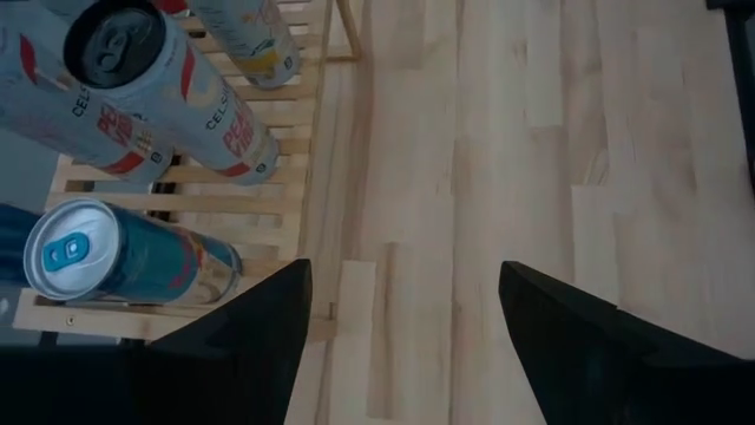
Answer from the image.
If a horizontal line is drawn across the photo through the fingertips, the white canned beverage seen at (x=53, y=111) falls above it.
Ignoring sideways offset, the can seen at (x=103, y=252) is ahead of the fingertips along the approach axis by 0.066 meters.
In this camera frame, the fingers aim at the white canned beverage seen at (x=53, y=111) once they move up.
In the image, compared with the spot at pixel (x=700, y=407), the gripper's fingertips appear higher.
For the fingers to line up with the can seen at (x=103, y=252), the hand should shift 0.142 meters left.
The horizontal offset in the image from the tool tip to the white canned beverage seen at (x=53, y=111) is 0.213 meters left.
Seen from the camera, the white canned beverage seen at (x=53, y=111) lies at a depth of 0.234 meters.
